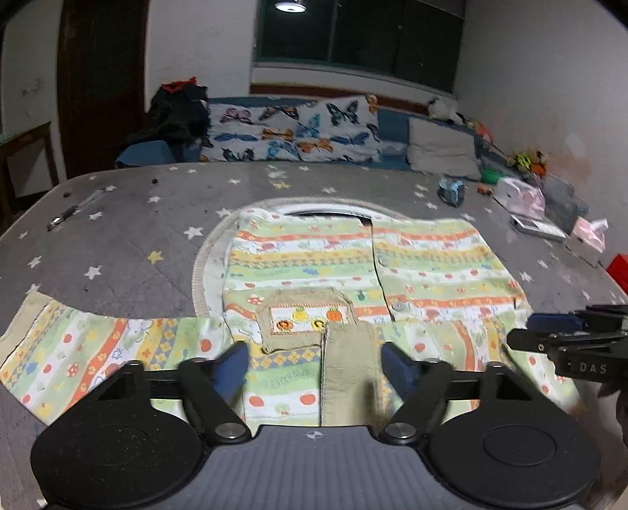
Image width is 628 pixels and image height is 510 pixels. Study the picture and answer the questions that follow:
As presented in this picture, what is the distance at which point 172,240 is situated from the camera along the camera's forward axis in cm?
30.7

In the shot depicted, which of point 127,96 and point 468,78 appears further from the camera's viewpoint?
point 468,78

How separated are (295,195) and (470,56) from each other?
3.07 meters

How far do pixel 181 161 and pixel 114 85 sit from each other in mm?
1085

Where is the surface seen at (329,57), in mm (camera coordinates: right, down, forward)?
(126, -2030, 2141)

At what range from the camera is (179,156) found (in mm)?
1396

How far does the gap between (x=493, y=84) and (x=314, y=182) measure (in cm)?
261.7

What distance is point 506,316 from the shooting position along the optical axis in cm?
23.9

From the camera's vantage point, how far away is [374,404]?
0.16 metres

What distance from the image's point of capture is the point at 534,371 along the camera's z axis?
0.20 meters

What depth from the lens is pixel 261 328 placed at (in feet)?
0.71

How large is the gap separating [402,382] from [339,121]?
192.6 cm

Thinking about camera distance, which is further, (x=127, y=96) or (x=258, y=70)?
(x=258, y=70)

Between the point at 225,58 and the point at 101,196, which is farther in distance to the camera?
the point at 225,58

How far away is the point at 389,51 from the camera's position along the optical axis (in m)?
2.14

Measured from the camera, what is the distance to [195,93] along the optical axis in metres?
1.48

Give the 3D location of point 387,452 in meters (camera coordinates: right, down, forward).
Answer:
(0.016, 0.038, 0.054)
